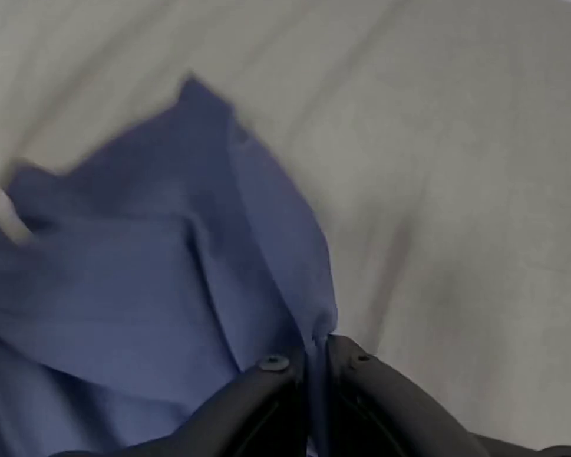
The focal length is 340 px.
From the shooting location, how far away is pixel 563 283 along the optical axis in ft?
0.52

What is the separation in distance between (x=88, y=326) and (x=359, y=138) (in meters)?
0.19

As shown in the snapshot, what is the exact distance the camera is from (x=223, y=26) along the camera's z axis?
26.9cm

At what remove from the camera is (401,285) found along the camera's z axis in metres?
0.17

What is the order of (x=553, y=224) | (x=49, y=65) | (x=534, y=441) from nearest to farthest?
(x=534, y=441)
(x=553, y=224)
(x=49, y=65)

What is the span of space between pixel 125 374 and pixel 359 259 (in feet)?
0.43

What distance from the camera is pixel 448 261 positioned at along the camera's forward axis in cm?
16.9

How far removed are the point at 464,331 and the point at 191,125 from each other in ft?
0.66

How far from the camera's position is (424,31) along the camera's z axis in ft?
0.92

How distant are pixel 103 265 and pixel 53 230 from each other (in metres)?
0.05

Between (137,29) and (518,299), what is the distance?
0.38 metres

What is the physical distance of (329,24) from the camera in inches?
10.84

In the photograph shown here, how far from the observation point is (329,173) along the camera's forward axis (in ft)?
0.64

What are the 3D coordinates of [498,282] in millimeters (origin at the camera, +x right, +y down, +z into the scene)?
(118, 33, 162)

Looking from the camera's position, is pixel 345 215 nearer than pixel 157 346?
No

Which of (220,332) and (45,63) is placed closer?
(220,332)

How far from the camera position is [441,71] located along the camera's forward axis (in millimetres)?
247

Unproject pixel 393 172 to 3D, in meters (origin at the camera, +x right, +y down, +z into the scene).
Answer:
(0.066, -0.034, 0.196)

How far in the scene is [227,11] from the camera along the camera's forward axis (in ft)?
0.93

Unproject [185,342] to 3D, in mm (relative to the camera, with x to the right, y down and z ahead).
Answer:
(-46, 52, 146)

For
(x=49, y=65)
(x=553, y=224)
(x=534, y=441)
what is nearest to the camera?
(x=534, y=441)

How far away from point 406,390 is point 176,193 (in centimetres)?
15.2

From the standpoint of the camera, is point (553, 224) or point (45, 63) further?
point (45, 63)
